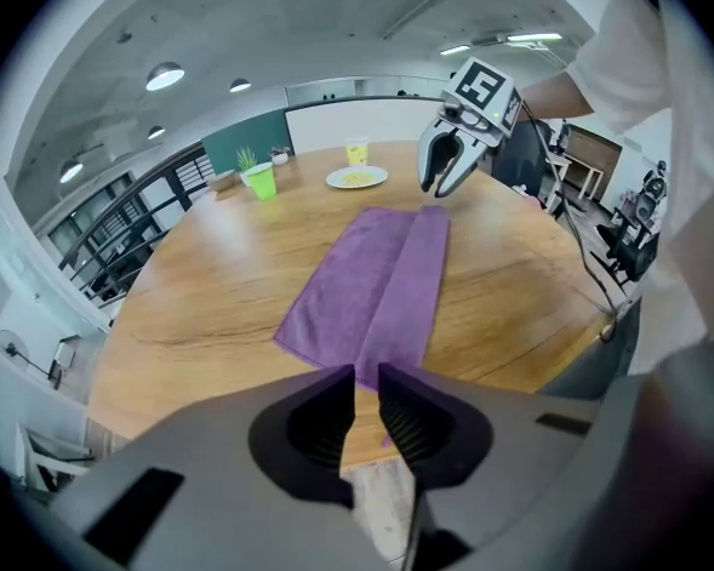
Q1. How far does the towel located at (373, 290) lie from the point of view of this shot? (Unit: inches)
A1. Estimated at 8.0 inches.

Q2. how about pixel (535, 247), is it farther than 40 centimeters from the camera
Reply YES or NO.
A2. NO

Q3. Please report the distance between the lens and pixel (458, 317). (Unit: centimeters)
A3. Close to 17.4 centimeters.

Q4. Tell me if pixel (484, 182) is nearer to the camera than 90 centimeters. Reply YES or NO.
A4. YES

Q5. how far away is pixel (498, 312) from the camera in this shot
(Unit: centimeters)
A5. About 16.9 centimeters.

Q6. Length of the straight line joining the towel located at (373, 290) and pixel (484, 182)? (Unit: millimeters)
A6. I'd say 450 millimeters.

